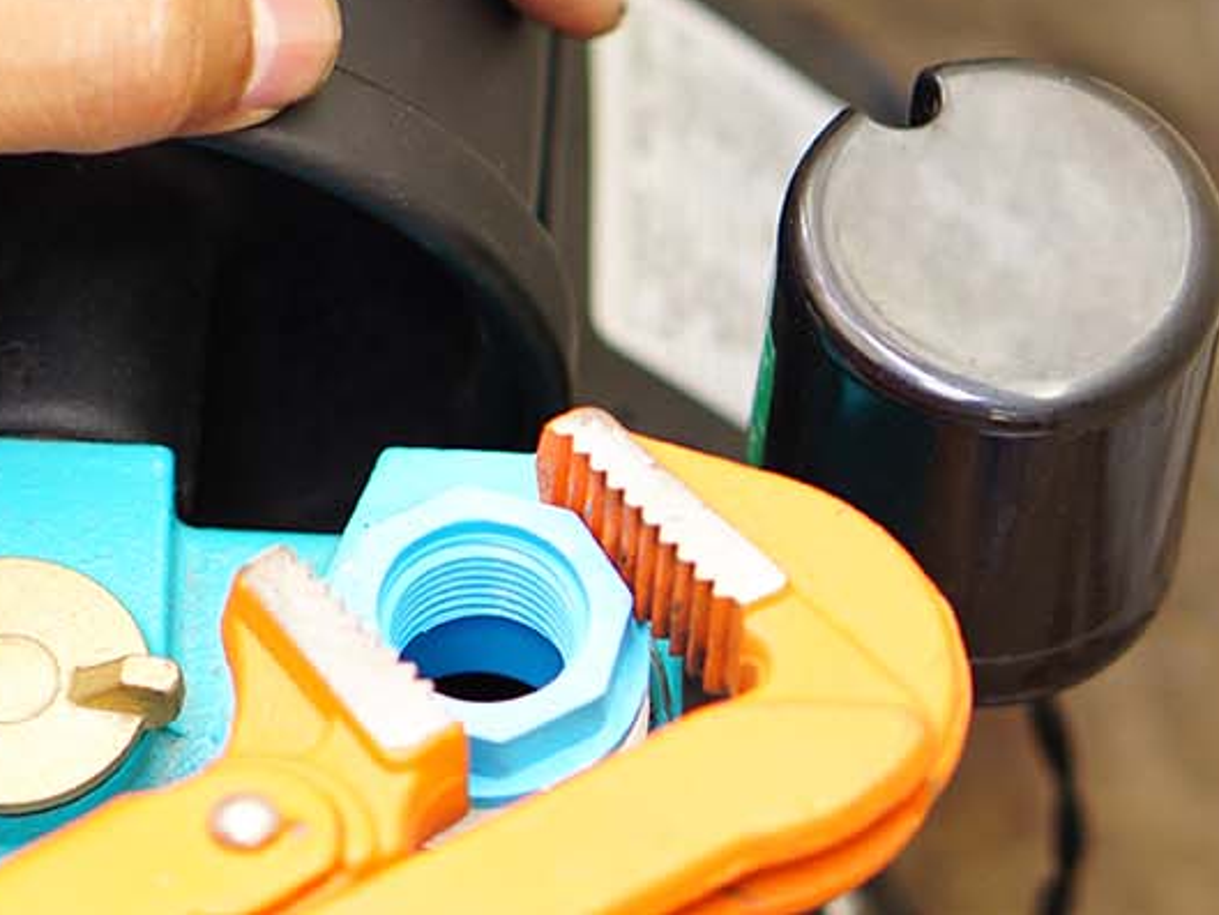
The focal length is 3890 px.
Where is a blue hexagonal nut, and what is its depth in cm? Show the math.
Location: (508, 630)
Endpoints: (397, 515), (614, 750)
Apparent span = √((614 - 397)² + (750 - 515)²) = 320 px
Physical span ≈ 3.9 cm
Depth = focal length · physical span / apparent span = 3890 · 3.9 / 320 = 47.4 cm
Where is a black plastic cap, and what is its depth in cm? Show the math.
Location: (1001, 356)
Endpoints: (975, 63), (1049, 694)
Apparent span = √((1049 - 975)² + (694 - 63)²) = 635 px
Physical span ≈ 8.4 cm
Depth = focal length · physical span / apparent span = 3890 · 8.4 / 635 = 51.5 cm
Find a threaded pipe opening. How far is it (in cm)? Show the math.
Location: (485, 611)
Endpoints: (385, 584), (579, 634)
Apparent span = √((579 - 385)² + (634 - 584)²) = 200 px
Physical span ≈ 2.5 cm
Depth = focal length · physical span / apparent span = 3890 · 2.5 / 200 = 48.6 cm
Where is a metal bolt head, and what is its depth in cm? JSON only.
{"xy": [5, 683], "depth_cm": 47.8}
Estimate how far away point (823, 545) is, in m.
0.466
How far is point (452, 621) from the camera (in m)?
0.485
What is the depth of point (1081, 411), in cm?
50.3
